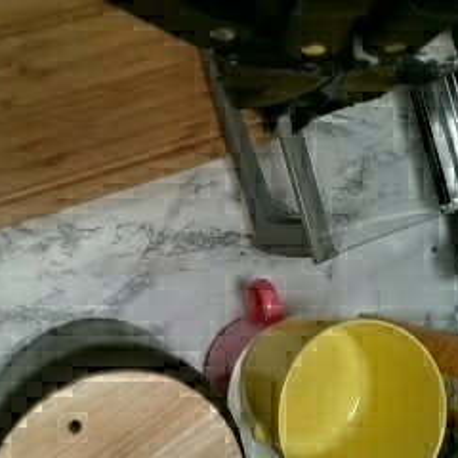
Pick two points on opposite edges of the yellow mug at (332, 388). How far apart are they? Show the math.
Physical size ≈ 12.2 cm
Edge pixels: (241, 388), (441, 388)
Size in pixels = 441 − 241 = 200 px
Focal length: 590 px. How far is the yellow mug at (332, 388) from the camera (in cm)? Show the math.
Distance = focal length × physical size / size in pixels = 590 × 12.2 / 200 = 36.0 cm
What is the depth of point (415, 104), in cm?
53.8
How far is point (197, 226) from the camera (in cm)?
49.7
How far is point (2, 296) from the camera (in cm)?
45.8
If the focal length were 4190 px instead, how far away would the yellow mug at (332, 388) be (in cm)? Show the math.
Distance = focal length × physical size / size in pixels = 4190 × 12.2 / 200 = 255.6 cm
